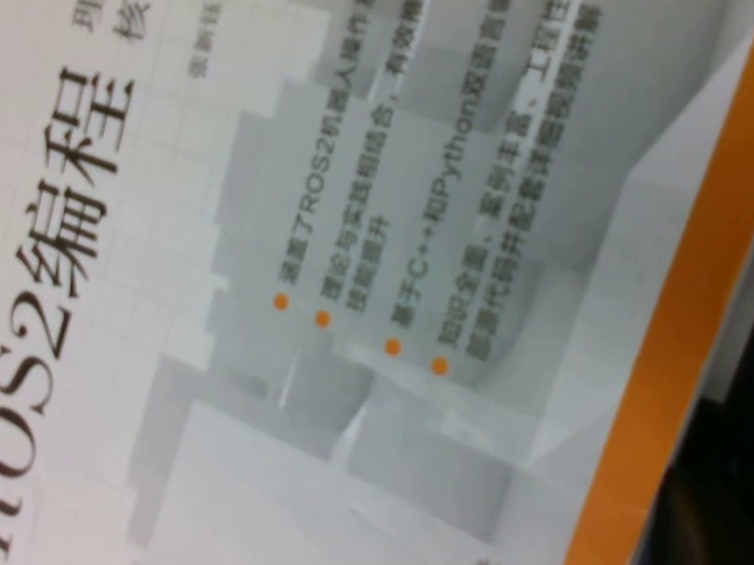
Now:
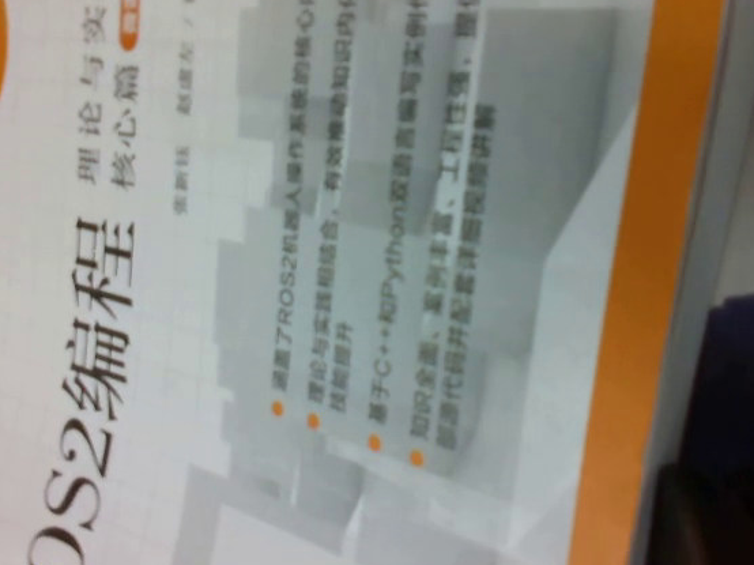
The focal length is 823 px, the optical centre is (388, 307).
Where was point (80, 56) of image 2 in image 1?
out of view
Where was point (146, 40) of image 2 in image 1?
out of view
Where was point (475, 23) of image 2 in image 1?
out of view
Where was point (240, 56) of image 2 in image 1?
out of view
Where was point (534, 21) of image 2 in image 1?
out of view
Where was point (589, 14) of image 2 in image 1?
out of view
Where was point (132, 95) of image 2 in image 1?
out of view
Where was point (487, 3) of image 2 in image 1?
out of view
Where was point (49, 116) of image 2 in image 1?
out of view
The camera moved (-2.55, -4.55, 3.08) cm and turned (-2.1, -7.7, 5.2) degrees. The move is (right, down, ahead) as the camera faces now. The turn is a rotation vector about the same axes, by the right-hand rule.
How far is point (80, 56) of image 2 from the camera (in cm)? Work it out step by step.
Match in image 1: out of view, so can't triangulate
Depth by eye ~ 15.4 cm
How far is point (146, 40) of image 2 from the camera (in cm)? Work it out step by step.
Match in image 1: out of view, so can't triangulate
Depth by eye ~ 14.5 cm
